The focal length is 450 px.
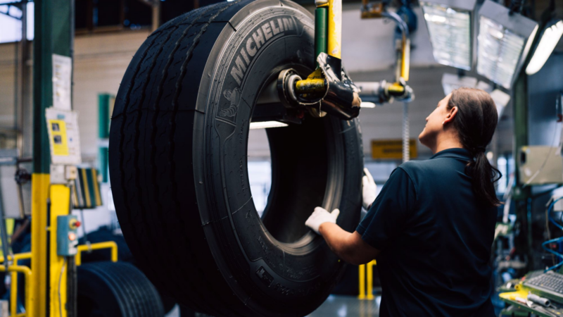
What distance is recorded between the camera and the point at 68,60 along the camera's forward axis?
147 inches

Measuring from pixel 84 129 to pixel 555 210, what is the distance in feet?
37.0

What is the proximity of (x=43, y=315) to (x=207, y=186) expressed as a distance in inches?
125

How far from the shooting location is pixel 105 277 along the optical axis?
395 centimetres

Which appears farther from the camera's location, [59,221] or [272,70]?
[59,221]

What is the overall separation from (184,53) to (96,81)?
451 inches

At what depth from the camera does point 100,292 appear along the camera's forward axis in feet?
12.8

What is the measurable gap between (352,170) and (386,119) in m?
8.26

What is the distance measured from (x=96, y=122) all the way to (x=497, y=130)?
31.5 feet

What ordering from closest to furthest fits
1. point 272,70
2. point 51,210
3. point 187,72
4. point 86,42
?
point 187,72 < point 272,70 < point 51,210 < point 86,42

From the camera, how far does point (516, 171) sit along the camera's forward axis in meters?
5.19

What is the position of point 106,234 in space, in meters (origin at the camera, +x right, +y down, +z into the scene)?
(-2.35, 1.02, 6.06)

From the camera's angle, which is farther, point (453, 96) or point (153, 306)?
point (153, 306)

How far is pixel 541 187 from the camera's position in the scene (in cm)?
523

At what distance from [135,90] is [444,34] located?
11.1 ft

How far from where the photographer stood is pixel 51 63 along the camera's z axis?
3.60 meters

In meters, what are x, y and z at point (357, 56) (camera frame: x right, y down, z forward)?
(1.38, -1.84, 8.18)

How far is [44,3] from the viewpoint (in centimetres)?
357

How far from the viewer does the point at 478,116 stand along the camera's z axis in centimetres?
152

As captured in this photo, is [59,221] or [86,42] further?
[86,42]

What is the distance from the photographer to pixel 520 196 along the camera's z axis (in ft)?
16.9

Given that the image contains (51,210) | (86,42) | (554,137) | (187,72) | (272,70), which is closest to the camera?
(187,72)

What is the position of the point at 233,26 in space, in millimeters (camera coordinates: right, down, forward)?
(-148, -406, 1388)
